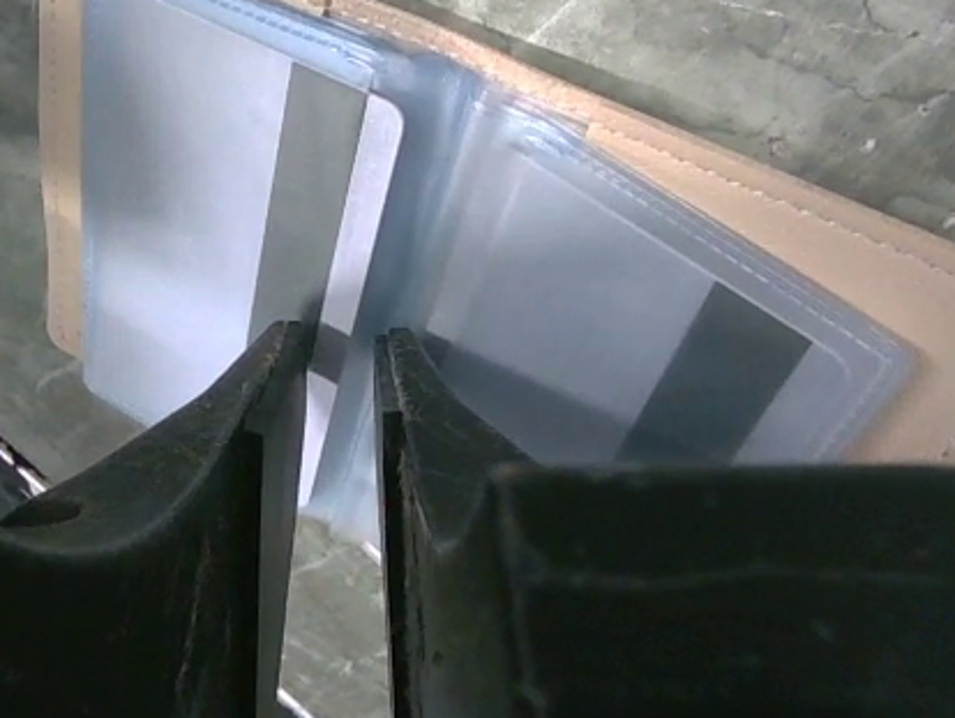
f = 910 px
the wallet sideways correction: 2 centimeters to the right
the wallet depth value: 13 centimeters
